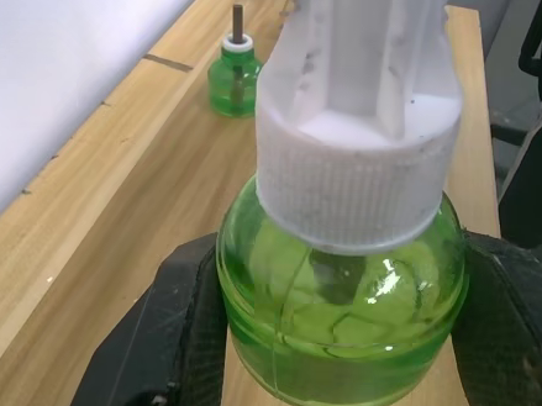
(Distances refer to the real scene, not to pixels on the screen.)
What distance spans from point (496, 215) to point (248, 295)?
0.900 ft

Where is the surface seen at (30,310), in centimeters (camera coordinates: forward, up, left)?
(24.8, -5.4, 12.1)

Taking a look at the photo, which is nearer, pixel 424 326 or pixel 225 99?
pixel 424 326

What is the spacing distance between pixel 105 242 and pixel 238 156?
10.4 centimetres

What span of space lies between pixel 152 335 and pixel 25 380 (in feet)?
0.645

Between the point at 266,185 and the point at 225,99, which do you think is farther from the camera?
the point at 225,99

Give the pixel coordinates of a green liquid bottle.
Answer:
(343, 305)

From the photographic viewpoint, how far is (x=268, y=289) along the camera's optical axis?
0.238 feet

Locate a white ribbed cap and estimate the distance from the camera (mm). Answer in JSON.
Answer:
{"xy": [358, 156], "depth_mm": 56}

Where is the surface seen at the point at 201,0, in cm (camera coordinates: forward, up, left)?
(47.8, 19.9, 6.8)

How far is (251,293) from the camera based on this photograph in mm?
74

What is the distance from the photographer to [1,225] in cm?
28.4

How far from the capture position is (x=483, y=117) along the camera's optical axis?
1.209 feet

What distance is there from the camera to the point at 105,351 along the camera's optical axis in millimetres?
65

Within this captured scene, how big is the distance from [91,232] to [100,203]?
0.023 m

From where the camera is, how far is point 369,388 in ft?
0.256

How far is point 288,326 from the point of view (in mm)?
72

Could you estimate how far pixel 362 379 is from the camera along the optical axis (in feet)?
0.248

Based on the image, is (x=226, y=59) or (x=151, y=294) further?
(x=226, y=59)
